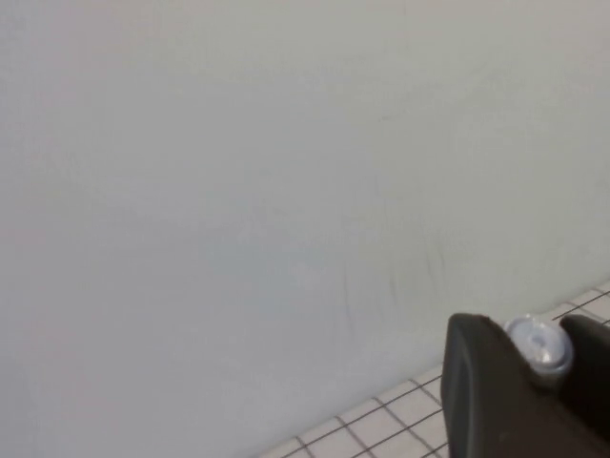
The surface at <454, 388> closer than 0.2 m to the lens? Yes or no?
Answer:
Yes.
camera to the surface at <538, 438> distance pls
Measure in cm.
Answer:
Approximately 6.9 cm.
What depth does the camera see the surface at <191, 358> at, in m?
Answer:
Somewhere near 0.534 m.
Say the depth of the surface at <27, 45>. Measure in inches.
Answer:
The depth is 15.3 in.
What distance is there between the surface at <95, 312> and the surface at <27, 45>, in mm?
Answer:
Somewhere around 208 mm.
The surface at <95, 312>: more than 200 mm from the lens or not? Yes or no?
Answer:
Yes.
